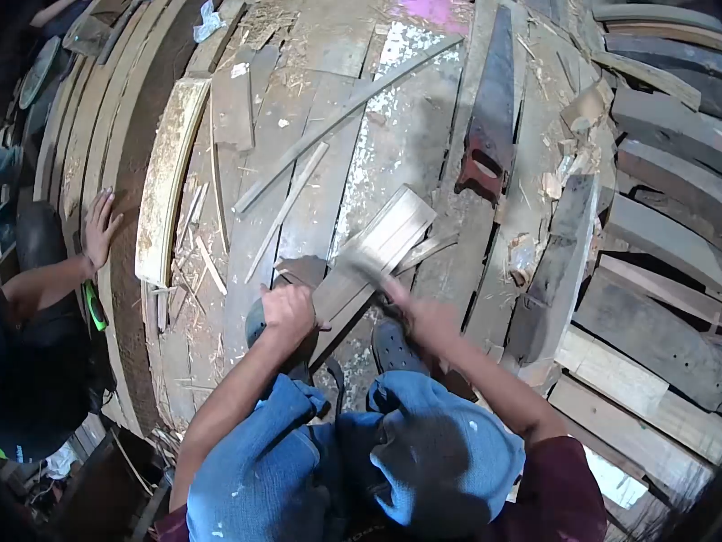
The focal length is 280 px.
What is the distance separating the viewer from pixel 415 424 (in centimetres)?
21.1

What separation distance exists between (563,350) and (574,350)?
34mm

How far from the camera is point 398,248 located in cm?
49.8

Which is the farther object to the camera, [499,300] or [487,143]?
[499,300]

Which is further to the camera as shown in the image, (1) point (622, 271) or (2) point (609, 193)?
(2) point (609, 193)

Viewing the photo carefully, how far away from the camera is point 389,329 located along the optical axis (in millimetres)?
547

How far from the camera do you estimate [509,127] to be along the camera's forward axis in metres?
0.481

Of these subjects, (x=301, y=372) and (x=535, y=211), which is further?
(x=535, y=211)

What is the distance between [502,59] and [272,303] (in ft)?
2.331

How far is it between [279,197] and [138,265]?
39.8cm

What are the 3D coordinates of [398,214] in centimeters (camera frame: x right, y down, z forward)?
(6.6, -10.2, 49.0)

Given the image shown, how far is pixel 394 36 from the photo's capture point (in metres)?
0.439

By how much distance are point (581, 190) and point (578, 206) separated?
0.042 meters

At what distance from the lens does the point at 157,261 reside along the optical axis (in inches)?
19.78

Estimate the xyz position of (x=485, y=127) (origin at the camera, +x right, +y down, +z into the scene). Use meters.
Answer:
(0.254, -0.297, 0.474)

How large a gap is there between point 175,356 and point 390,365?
1.899ft

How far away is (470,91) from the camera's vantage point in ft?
1.522

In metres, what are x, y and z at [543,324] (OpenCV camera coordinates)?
(0.381, 0.115, 0.484)

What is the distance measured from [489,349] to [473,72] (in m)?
0.641

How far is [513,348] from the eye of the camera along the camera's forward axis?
1.807 ft

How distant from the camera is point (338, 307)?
19.97 inches
